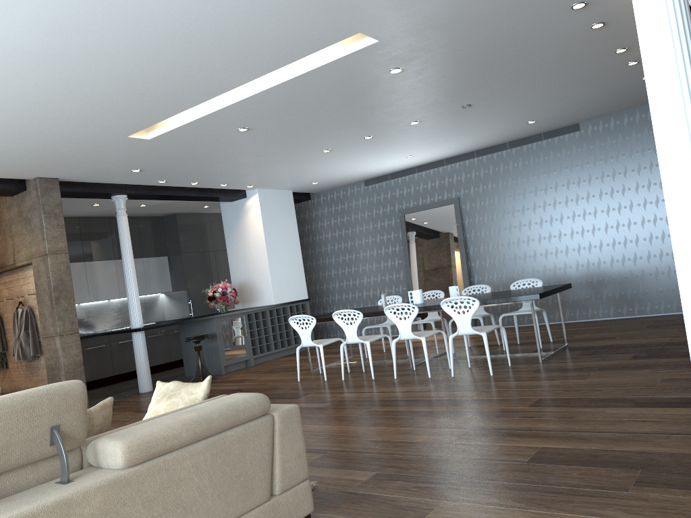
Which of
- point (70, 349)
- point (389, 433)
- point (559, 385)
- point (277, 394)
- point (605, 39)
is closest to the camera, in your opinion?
point (389, 433)

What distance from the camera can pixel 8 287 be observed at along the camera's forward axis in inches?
323

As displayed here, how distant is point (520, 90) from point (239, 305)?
20.9 feet

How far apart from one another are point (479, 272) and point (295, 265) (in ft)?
10.9

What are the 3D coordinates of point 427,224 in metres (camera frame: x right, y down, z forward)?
(1.45, -0.60, 10.60)

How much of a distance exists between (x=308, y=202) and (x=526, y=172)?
452cm

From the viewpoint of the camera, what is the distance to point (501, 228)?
985cm

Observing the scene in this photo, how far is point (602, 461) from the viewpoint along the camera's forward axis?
10.5ft

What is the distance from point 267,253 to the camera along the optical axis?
10497 millimetres

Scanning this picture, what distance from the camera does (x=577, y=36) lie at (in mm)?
5301

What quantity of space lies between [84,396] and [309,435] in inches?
105

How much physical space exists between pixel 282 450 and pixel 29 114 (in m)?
3.99

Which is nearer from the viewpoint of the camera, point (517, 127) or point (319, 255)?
point (517, 127)

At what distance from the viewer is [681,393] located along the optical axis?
4.30 m

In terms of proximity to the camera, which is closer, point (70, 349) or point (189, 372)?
point (70, 349)

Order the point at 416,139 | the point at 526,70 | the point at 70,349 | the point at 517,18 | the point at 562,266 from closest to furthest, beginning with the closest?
the point at 517,18 → the point at 526,70 → the point at 70,349 → the point at 416,139 → the point at 562,266

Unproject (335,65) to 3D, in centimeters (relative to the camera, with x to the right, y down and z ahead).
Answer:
(-8, -166, 511)

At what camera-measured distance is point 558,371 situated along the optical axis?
5.70 meters

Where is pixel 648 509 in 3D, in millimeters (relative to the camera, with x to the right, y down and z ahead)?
(1298, 1073, 2562)

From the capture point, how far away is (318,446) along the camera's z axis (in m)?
4.35

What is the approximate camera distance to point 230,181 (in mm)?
9482

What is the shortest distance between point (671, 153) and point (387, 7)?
271 cm

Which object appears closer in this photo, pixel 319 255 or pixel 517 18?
pixel 517 18
